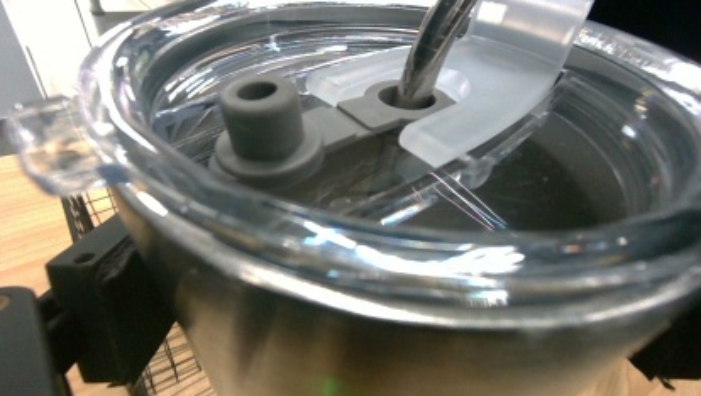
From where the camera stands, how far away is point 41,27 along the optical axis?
1495 mm

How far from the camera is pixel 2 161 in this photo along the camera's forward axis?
0.360 meters

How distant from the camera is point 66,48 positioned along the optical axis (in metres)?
1.568

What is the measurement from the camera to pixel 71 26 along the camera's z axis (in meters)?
1.523

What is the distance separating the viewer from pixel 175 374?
227mm

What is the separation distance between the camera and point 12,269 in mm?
270

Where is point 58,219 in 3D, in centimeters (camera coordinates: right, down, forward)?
(-25.0, 1.8, 31.3)

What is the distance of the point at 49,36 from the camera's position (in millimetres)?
1523

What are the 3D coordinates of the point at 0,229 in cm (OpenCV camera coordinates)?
(-28.3, 2.5, 29.7)

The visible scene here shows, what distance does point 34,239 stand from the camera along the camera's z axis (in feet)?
0.965

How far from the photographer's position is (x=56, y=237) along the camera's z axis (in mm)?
298
